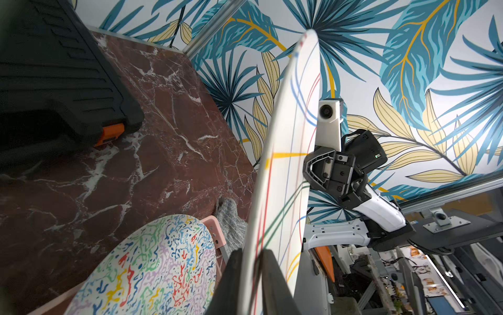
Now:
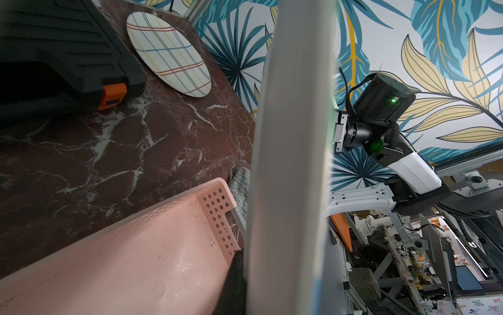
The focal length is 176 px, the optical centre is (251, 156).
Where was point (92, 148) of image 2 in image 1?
[83, 184]
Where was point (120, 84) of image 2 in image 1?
[119, 125]
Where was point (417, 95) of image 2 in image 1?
[388, 138]
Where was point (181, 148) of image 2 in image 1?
[170, 180]
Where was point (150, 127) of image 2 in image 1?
[142, 160]
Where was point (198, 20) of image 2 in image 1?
[195, 56]
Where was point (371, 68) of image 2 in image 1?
[348, 112]
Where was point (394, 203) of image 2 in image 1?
[368, 239]
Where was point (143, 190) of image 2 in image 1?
[130, 224]
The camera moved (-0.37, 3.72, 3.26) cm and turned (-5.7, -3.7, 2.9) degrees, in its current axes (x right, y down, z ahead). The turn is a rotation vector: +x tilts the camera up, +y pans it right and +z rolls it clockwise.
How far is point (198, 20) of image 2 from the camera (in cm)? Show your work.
In image 1: (195, 56)
Lens distortion: small, but non-square pixels can throw off triangulation
Depth ≈ 74.0 cm
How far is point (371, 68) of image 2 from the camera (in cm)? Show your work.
In image 1: (348, 112)
Lens distortion: small, but non-square pixels can throw off triangulation
Depth ≈ 61.9 cm
